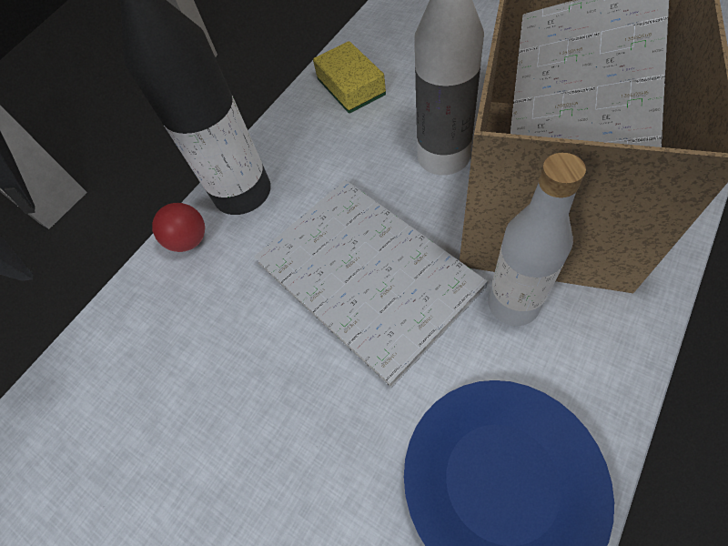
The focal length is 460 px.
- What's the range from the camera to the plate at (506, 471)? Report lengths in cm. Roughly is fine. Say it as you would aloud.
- Forty-five centimetres.
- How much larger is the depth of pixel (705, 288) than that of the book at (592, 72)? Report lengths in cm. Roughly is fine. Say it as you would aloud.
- Ninety-four centimetres.
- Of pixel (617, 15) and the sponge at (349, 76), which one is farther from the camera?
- The sponge at (349, 76).
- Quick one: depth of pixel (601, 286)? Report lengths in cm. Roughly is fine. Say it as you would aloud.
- Fifty-four centimetres.
